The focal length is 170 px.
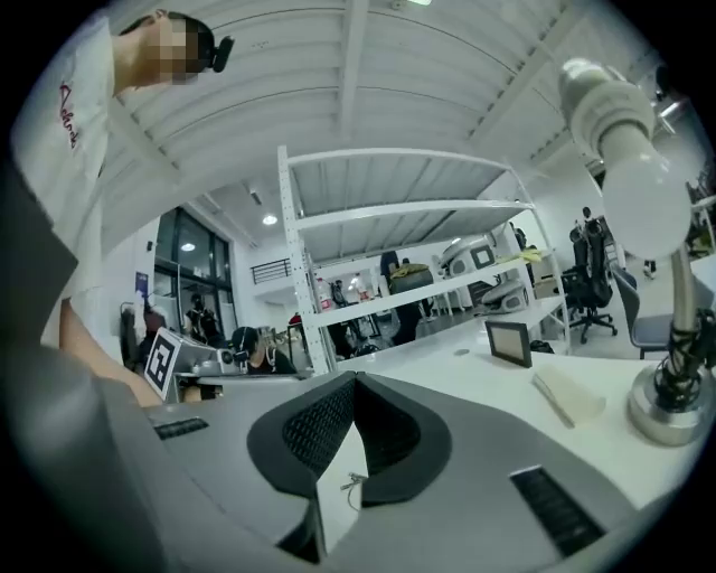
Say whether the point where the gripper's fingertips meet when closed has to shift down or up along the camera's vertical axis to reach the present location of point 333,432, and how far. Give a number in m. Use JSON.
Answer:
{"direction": "down", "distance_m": 0.026}

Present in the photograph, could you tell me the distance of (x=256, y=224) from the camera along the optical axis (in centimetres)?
549.9

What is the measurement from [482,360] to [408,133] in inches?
95.16

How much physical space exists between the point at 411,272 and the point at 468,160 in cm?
99.0

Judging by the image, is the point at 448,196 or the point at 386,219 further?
the point at 448,196

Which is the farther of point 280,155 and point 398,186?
point 398,186

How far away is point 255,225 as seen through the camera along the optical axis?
218.39 inches

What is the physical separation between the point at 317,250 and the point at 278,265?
5.996 meters

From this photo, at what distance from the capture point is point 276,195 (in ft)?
14.696

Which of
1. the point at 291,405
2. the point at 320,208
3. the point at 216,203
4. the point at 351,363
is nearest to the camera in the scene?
the point at 291,405

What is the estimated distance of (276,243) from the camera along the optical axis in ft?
20.846

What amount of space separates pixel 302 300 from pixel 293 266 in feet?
0.462

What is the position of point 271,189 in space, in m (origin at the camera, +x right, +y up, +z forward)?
(-2.498, 2.765, 4.184)

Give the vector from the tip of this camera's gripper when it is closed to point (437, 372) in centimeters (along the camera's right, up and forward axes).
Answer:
(25.6, -21.7, 35.9)

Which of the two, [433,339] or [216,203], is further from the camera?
[216,203]

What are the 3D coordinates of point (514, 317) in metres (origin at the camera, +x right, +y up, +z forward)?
(1.158, -0.235, 0.984)

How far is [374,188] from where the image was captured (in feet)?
3.928

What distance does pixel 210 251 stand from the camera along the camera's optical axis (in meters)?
4.423

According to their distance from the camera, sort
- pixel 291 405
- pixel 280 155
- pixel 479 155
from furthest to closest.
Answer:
pixel 479 155 → pixel 280 155 → pixel 291 405

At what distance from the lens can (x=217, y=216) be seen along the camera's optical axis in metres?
4.292

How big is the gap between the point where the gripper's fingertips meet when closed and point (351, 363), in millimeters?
1099

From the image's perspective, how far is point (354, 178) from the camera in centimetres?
103.5

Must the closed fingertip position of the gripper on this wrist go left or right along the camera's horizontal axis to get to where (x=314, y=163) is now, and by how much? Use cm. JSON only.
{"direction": "left", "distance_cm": 23.8}

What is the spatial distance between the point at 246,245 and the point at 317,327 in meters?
7.379

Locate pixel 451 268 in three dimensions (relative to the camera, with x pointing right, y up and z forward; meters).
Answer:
(0.675, 0.128, 1.132)

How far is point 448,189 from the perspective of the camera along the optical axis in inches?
54.02

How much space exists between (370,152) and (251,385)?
3.684ft
